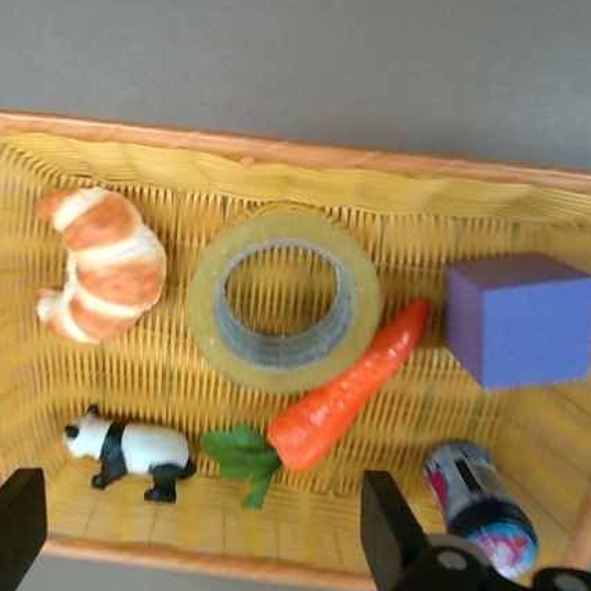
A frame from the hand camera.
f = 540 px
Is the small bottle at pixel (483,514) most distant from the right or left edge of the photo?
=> left
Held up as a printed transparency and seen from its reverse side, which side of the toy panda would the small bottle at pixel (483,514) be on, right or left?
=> left
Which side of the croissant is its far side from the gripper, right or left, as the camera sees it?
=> left
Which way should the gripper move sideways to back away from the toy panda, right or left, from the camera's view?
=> right
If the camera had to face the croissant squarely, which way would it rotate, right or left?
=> left
